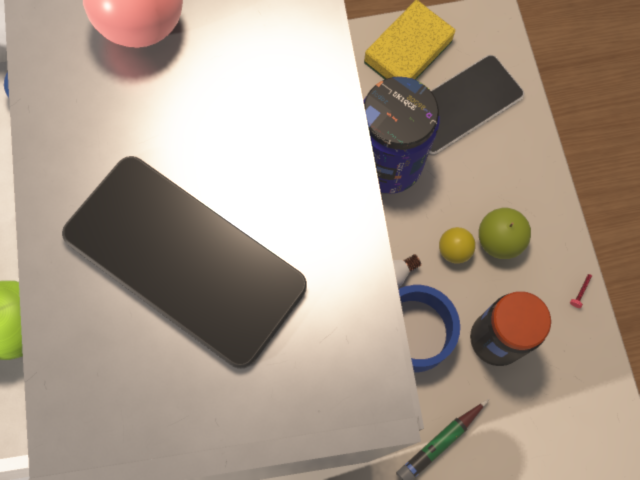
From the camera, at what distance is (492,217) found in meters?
0.950

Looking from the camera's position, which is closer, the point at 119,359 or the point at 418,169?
the point at 119,359

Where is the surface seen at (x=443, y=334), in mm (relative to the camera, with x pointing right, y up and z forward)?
(144, -110, 957)

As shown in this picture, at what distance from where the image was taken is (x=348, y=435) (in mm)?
508

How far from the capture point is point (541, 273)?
3.219 feet

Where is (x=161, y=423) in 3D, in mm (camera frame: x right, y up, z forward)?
(-98, -114, 509)

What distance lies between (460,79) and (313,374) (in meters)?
0.627

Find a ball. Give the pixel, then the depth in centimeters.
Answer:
[457,245], 94.5 centimeters

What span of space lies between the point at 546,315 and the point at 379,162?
244mm

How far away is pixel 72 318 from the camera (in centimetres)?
52.6

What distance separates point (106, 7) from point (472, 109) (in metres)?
0.601

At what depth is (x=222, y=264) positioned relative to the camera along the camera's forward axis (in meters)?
0.530

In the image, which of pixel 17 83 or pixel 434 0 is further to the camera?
pixel 434 0

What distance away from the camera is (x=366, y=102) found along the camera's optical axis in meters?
0.880

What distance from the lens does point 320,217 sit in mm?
550

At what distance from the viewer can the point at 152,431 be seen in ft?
1.664

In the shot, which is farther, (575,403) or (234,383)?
(575,403)

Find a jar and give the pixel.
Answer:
(510, 328)

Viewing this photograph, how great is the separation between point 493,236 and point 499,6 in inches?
13.35
